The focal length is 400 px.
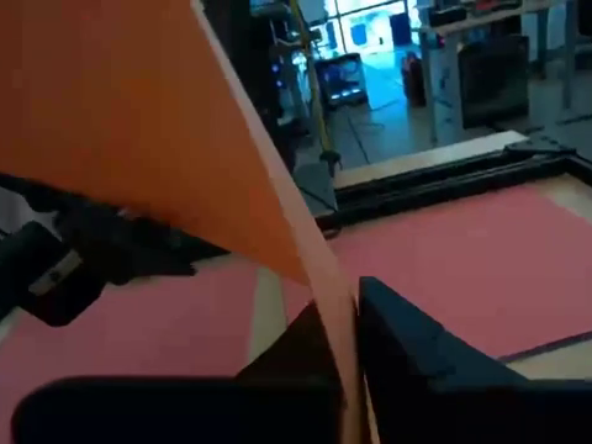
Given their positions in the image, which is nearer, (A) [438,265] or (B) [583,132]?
(A) [438,265]

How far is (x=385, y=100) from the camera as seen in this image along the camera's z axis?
12.013ft

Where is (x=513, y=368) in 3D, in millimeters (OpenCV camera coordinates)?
(148, 99, 265)

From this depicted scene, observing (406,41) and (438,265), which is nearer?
(438,265)

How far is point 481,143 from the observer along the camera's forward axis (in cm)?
60.2

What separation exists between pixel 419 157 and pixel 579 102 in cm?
271.0

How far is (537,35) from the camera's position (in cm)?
329.3

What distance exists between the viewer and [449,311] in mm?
325

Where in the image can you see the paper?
[160, 136]

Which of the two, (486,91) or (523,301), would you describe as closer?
(523,301)

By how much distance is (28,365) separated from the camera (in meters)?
0.41

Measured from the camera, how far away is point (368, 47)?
3.51 m

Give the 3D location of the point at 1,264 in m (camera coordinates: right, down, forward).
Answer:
(-0.166, 0.024, 0.230)

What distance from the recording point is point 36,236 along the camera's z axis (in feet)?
0.80

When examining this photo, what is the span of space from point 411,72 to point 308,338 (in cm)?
369.5

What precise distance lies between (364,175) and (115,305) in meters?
0.38

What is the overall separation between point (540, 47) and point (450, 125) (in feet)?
4.39

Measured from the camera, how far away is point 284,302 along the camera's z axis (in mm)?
397
